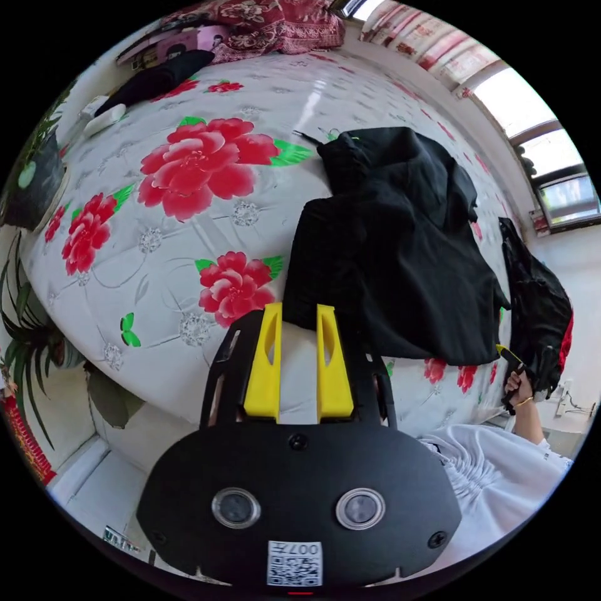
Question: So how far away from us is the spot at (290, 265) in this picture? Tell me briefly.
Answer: Around 172 millimeters.

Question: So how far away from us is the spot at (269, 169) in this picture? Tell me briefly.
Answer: Around 177 millimeters.

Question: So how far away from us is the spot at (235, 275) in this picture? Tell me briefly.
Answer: Around 164 millimeters.

